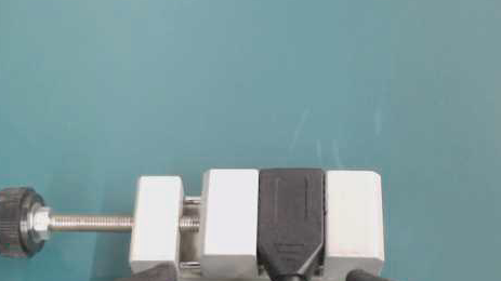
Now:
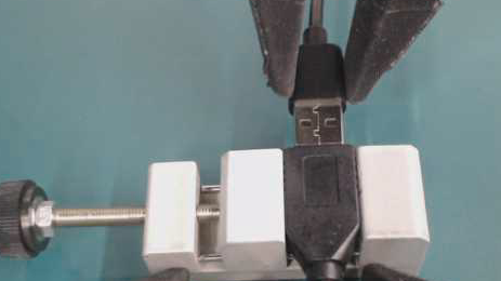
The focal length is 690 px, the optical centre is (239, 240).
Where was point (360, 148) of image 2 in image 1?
[329, 172]
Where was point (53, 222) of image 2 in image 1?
[49, 226]
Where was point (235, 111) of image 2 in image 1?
[217, 127]
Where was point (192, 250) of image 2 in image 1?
[173, 258]
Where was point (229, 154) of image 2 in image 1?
[211, 171]
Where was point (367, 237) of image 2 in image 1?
[329, 255]
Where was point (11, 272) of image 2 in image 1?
[9, 272]
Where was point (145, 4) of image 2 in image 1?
[137, 20]
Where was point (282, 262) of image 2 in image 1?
[254, 272]
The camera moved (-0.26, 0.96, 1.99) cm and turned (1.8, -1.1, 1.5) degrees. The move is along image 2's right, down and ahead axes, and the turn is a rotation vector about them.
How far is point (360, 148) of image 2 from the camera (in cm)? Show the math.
In image 1: (329, 172)
Lens distortion: small
Without the rotation = (329, 172) rotated by (-1.8, 1.1, -1.5) degrees = (341, 191)
Shift in y = 191 − 148 = 43 px
Pixels from centre = 191 − 240 = -49 px
Depth = (focal length × move down − pixels from centre × move ahead) / shift = (690 × 0.96 − (-49) × 1.99) / 43 = (662.4 − (-97.51)) / 43 = 759.91 / 43 = 17.7 cm
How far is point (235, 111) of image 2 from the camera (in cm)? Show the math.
In image 1: (217, 127)
Lens distortion: small
Without the rotation = (217, 127) rotated by (-1.8, 1.1, -1.5) degrees = (228, 150)
Shift in y = 150 − 111 = 39 px
Pixels from centre = 150 − 240 = -90 px
Depth = (focal length × move down − pixels from centre × move ahead) / shift = (690 × 0.96 − (-90) × 1.99) / 39 = (662.4 − (-179.1)) / 39 = 841.5 / 39 = 21.6 cm
